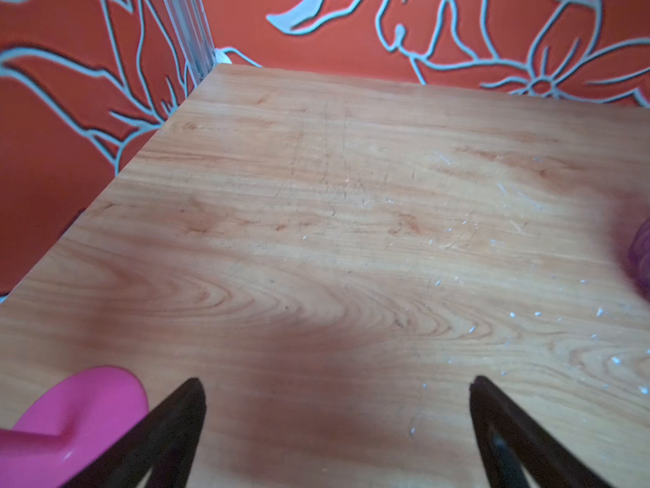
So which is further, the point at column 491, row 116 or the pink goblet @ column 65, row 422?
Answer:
point at column 491, row 116
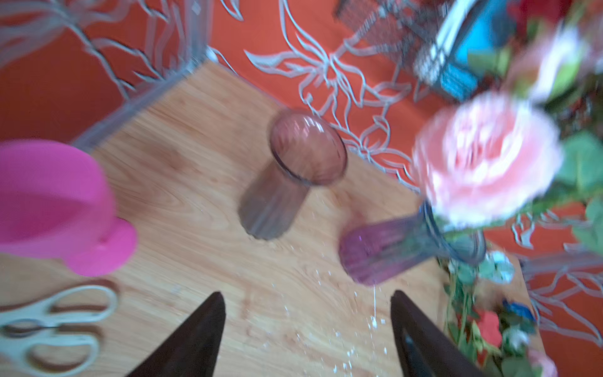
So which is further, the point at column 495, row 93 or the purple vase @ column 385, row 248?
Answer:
purple vase @ column 385, row 248
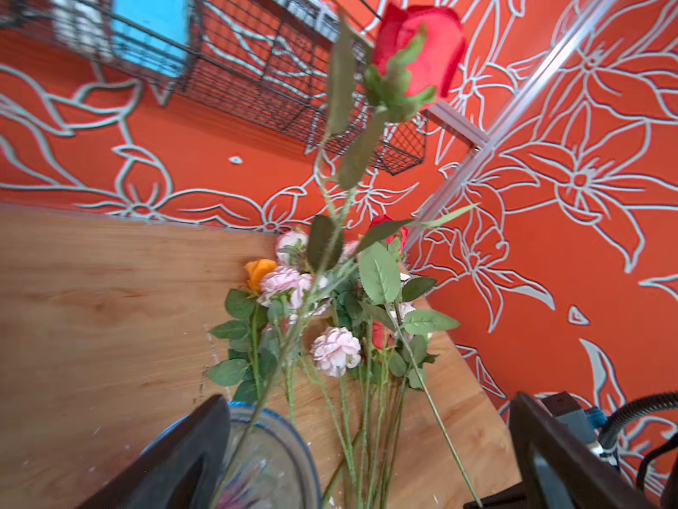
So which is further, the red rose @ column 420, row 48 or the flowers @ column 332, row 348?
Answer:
flowers
